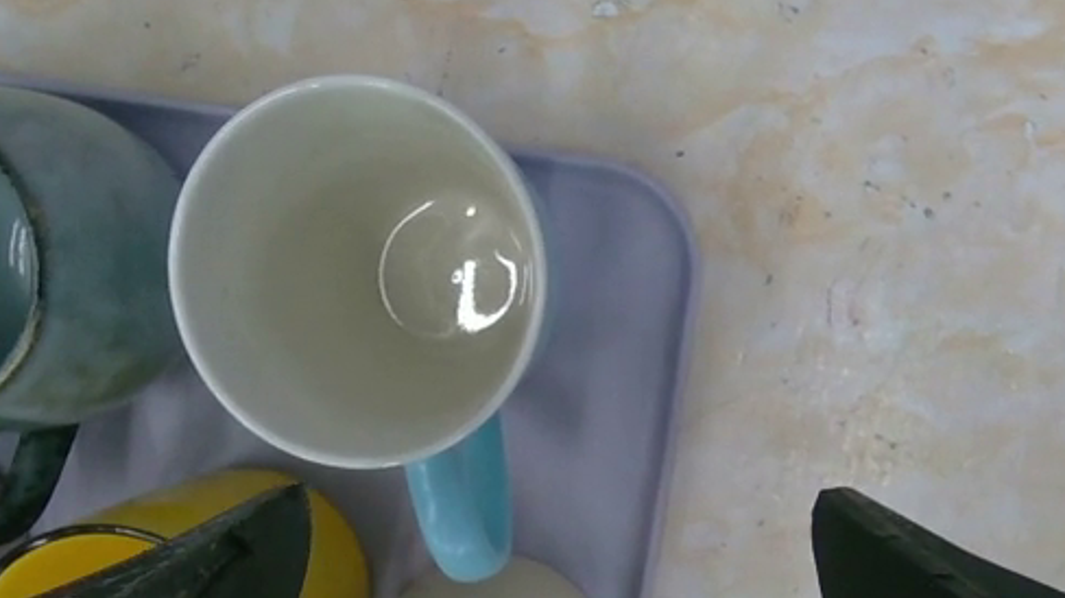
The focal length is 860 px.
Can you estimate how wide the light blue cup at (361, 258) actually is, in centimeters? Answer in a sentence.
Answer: The light blue cup at (361, 258) measures 7.9 centimeters across.
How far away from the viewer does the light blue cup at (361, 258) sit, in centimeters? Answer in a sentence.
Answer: Measured from the camera, the light blue cup at (361, 258) is 26.1 centimeters away.
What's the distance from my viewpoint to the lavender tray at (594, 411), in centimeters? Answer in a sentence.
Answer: The camera sees the lavender tray at (594, 411) at a depth of 28.4 centimeters.
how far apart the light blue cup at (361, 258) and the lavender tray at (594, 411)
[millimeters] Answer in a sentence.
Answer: Going straight from the light blue cup at (361, 258) to the lavender tray at (594, 411) covers 89 millimeters.
